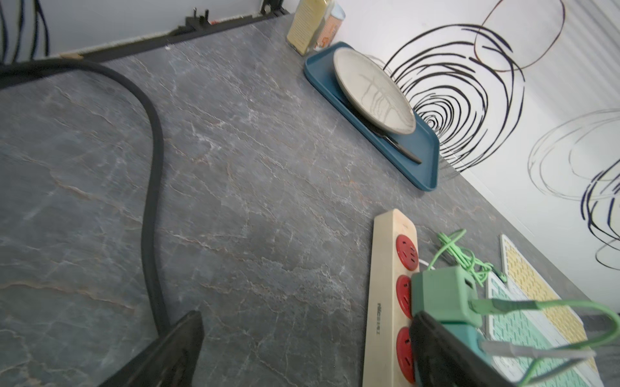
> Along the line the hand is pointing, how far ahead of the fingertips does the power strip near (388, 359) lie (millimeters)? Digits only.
33
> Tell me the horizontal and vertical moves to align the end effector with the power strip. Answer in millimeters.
right 63, then down 94
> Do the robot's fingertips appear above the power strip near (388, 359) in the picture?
yes
